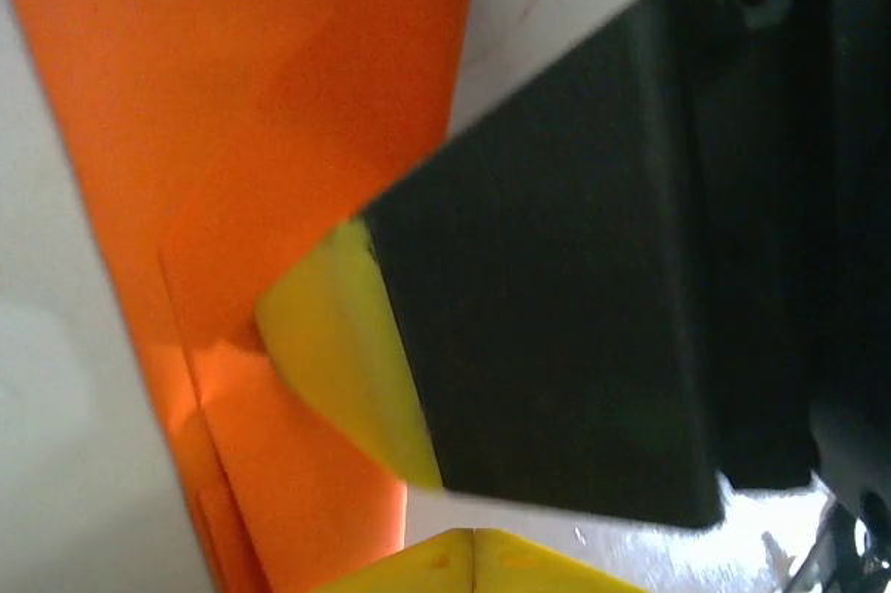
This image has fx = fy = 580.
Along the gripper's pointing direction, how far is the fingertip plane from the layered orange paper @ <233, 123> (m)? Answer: Looks like 0.030 metres.
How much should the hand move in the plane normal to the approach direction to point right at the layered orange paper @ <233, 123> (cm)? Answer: Shift 3.9 centimetres left and 6.4 centimetres up.
